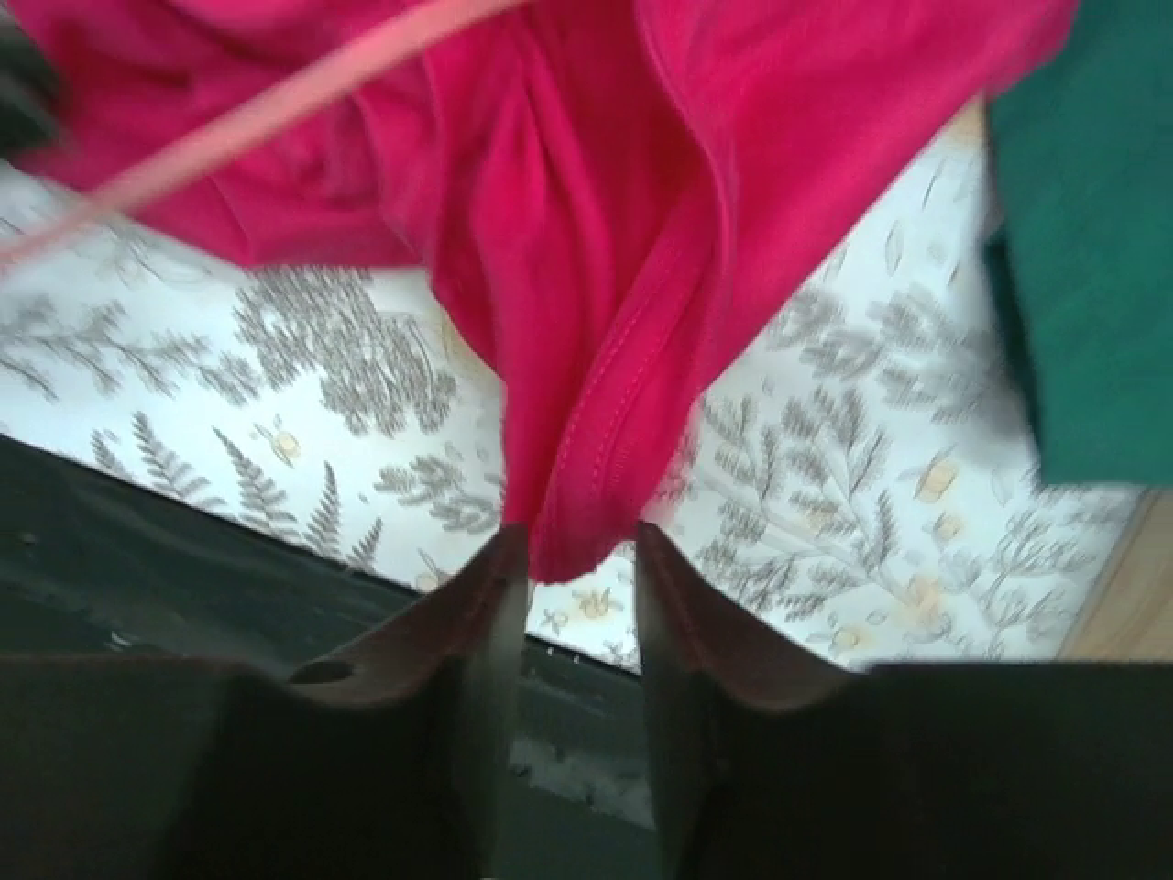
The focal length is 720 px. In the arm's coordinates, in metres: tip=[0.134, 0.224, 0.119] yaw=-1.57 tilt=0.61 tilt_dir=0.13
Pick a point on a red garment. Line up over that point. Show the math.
Red garment: pixel (616, 178)
Going straight down, the gripper lands at: (582, 534)
Offset right in the picture ~ 0.004 m
Offset up in the picture ~ 0.076 m
Picture right, in the arm's axes = (cos(yaw), sin(yaw)) = (cos(-1.57), sin(-1.57)) = (0.001, -1.000)
Picture up, in the arm's axes = (-sin(yaw), cos(yaw)) = (1.000, 0.001)
Move = offset right * picture right + offset up * picture up = 0.004 * (0.001, -1.000) + 0.076 * (1.000, 0.001) = (0.076, -0.004) m
New position = tip + move = (0.134, 0.224) + (0.076, -0.004) = (0.210, 0.220) m
Distance to move = sqrt(0.076**2 + (-0.004)**2) = 0.076 m
Lined up already (within 0.02 m)? 0.076 >= 0.02, so no
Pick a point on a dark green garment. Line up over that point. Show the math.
Dark green garment: pixel (1082, 255)
Going straight down, the gripper lands at: (582, 534)
Offset right in the picture ~ 0.131 m
Offset up in the picture ~ 0.057 m
Picture right, in the arm's axes = (cos(yaw), sin(yaw)) = (cos(-1.57), sin(-1.57)) = (0.001, -1.000)
Picture up, in the arm's axes = (-sin(yaw), cos(yaw)) = (1.000, 0.001)
Move = offset right * picture right + offset up * picture up = 0.131 * (0.001, -1.000) + 0.057 * (1.000, 0.001) = (0.057, -0.131) m
New position = tip + move = (0.134, 0.224) + (0.057, -0.131) = (0.191, 0.093) m
Distance to move = sqrt(0.057**2 + (-0.131)**2) = 0.143 m
Lined up already (within 0.02 m)? 0.143 >= 0.02, so no
